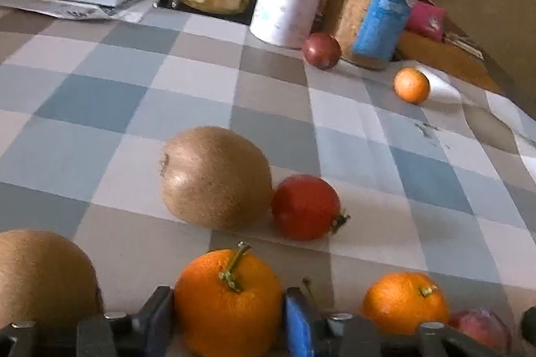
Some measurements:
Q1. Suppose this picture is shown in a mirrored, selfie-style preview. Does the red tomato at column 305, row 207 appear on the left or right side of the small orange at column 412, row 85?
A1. right

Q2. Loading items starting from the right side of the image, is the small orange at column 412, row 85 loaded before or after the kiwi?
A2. before

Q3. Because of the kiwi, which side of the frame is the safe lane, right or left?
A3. right

